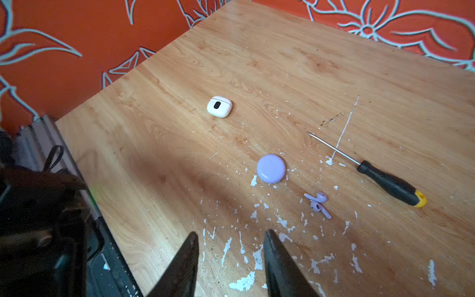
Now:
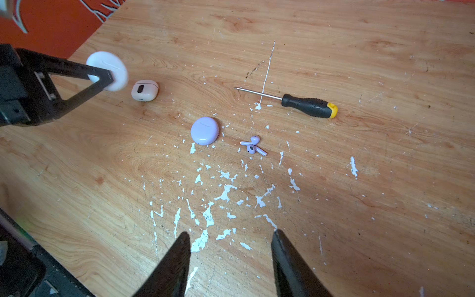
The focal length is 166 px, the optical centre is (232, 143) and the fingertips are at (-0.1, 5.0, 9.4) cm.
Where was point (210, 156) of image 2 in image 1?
[269, 196]
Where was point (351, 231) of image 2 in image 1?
out of view
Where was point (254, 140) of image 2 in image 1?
[320, 198]
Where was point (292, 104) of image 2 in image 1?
[370, 174]
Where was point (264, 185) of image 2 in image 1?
[322, 251]
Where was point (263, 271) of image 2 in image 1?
out of view
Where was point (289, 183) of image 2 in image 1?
[350, 260]
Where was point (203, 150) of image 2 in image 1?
[264, 187]
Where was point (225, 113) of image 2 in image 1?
[293, 156]
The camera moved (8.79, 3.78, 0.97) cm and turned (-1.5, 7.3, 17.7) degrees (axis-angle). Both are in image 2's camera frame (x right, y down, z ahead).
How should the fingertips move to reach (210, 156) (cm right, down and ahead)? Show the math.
Match in image 1: (269, 196)
Lens distortion: small
Corrected for the turn = (269, 196) rotated by (1.5, -7.3, -17.7) degrees = (261, 180)
Shift in x = 261 - 210 = 51 px
Pixels from centre = 261 - 232 = 29 px
Depth = (focal length * move right - pixels from centre * move ahead) / shift = (166 * 8.79 - 29 * 0.97) / 51 = (1459.14 - 28.13) / 51 = 1431.01 / 51 = 28.1 cm
Right of the camera = (x - centre x) * depth / focal length = (210 - 232) * 28.1 / 166 = -3.7 cm
Down from the camera = (y - centre y) * depth / focal length = (156 - 143) * 28.1 / 166 = 2.2 cm
Offset = (right, down, depth) - fingertips = (-3.7, 2.2, 28.1) - (-0.1, 5.0, 9.4) = (-3.6, -2.8, 18.7) cm
Between the fingers? no
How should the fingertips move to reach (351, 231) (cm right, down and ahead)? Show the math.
Match in image 1: out of view, so can't triangulate
Estimated depth ≈ 21.4 cm
Right of the camera ≈ 15.4 cm
Down from the camera ≈ 10.6 cm
Offset = (right, down, depth) - fingertips = (15.4, 10.6, 21.4) - (-0.1, 5.0, 9.4) = (15.5, 5.6, 12.0) cm
Between the fingers? no
